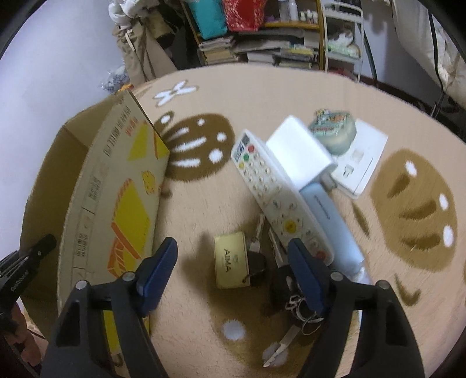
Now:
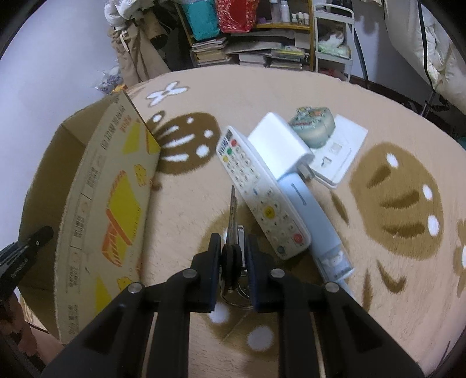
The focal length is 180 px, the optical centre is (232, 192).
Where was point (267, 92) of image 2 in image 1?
[282, 93]
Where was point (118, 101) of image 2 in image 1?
[122, 101]
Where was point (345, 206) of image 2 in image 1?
[367, 219]
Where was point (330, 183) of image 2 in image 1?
[352, 194]
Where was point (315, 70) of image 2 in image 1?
[325, 70]
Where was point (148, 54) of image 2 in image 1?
[155, 53]
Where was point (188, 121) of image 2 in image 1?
[199, 123]
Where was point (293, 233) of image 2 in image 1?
[316, 250]
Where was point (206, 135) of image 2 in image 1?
[219, 139]
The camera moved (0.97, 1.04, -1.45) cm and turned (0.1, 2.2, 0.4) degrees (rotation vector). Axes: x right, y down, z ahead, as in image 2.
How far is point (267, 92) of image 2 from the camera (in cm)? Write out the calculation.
Same point in image 1: (282, 93)
Lens distortion: too large to triangulate
Estimated depth ≈ 25.9 cm
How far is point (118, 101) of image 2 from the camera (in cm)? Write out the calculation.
Same point in image 1: (122, 101)
Lens distortion: too large to triangulate
Estimated depth ≈ 13.7 cm
